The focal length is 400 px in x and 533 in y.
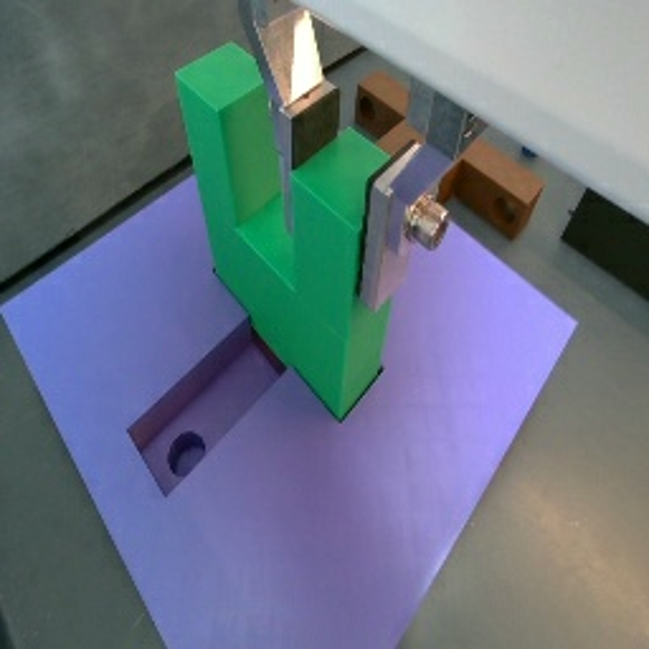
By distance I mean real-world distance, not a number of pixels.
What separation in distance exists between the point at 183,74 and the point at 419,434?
0.159m

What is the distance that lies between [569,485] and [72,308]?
296mm

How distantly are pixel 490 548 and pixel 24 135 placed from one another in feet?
1.232

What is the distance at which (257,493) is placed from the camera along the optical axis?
173 mm

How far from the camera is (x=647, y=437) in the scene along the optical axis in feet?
0.820

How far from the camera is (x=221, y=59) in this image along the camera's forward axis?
17.2cm

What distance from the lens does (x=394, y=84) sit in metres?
0.377

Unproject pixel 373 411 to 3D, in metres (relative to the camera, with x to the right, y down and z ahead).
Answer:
(0.028, 0.031, 0.193)

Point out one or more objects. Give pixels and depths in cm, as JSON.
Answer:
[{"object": "board", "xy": [183, 457], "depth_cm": 21.2}]

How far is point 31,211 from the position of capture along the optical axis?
0.965ft

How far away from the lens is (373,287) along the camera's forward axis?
5.18 inches

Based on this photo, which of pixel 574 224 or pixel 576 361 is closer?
pixel 576 361

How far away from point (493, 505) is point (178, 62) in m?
0.360

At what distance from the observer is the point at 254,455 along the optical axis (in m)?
0.181

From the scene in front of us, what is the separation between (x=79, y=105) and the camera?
30.9cm

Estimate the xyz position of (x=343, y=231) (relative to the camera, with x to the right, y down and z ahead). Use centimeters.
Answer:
(0.9, -2.3, 12.8)

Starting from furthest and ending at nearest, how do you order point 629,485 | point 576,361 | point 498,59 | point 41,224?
point 41,224
point 576,361
point 629,485
point 498,59

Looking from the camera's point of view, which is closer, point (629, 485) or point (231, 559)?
point (231, 559)
